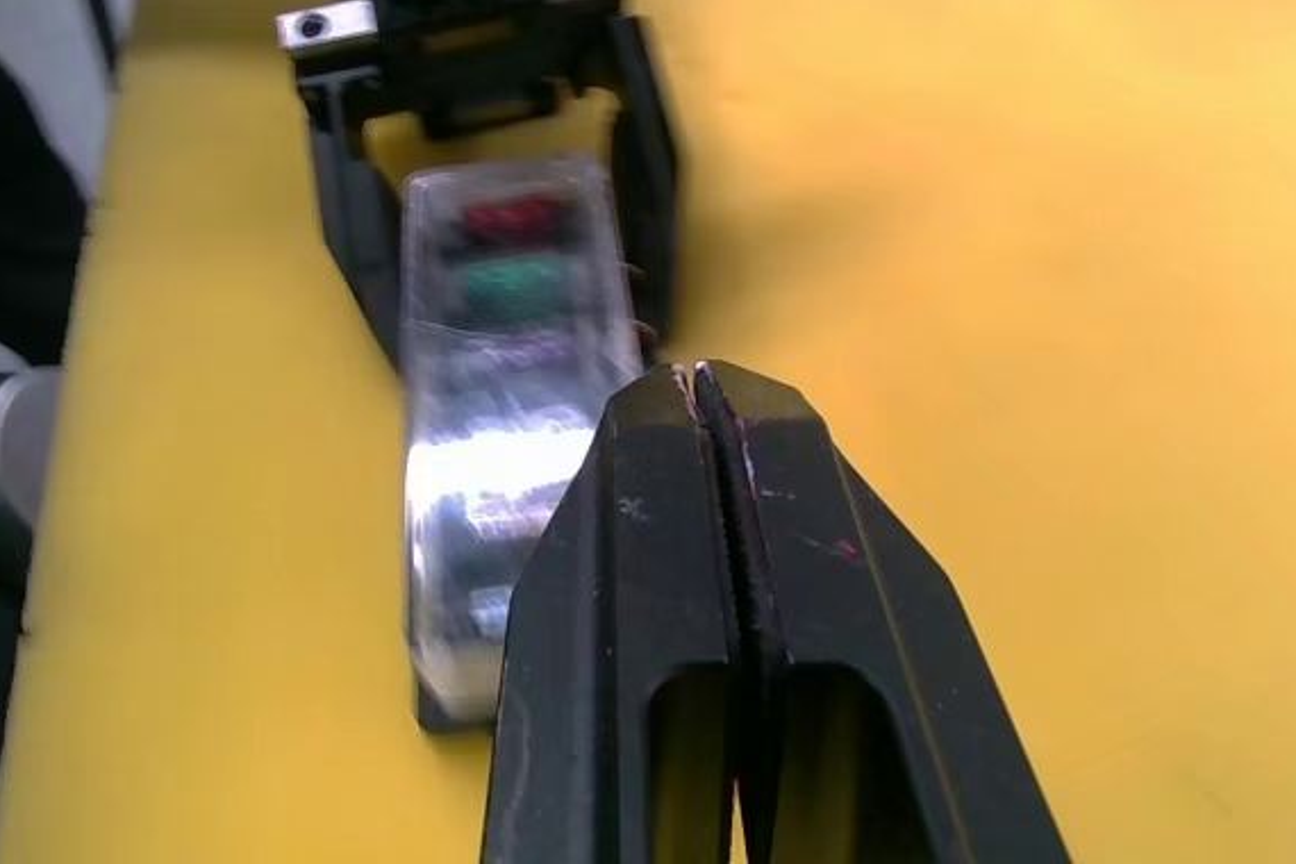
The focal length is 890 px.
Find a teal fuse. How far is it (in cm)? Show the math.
Location: (505, 289)
Edge pixels: (462, 297), (566, 282)
Size in pixels = √((566 − 462)² + (297 − 282)²) = 105 px
Physical size ≈ 1.8 cm
Distance = focal length × physical size / size in pixels = 890 × 1.8 / 105 = 15.3 cm
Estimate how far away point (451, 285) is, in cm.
15.9
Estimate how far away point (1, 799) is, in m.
0.14
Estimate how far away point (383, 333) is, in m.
0.18
